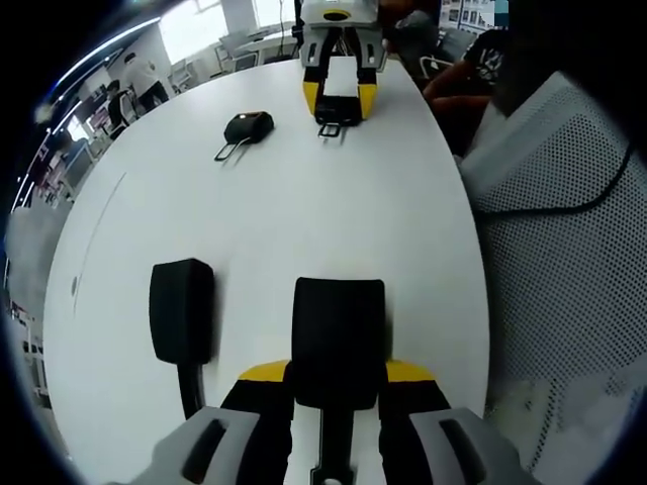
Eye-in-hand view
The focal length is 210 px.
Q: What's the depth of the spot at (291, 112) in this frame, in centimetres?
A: 24 centimetres
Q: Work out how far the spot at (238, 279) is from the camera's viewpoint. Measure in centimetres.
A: 15 centimetres
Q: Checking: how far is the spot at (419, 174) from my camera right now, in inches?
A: 7 inches
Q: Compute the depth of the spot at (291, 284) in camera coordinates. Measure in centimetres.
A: 15 centimetres
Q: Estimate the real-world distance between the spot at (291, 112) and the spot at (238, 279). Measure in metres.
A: 0.23 metres
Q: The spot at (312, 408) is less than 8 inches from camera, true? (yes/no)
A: Yes
